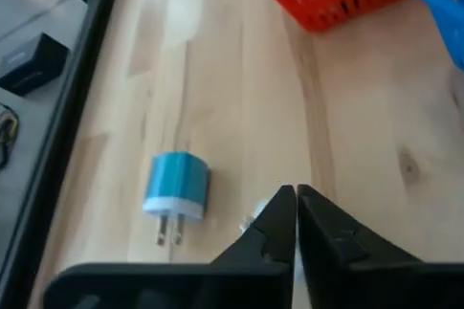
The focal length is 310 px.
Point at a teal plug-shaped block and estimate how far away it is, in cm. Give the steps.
Position in the image: (176, 187)
Edge pixels: (146, 195), (204, 202)
Size in pixels = √((204 − 146)² + (202 − 195)²) = 58 px
Actual size ≈ 3.3 cm
Depth = focal length × actual size ÷ size in pixels = 310 × 3.3 ÷ 58 = 17.6 cm
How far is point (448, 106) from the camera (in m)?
0.15
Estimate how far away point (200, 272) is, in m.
0.03
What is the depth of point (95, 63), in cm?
33.0
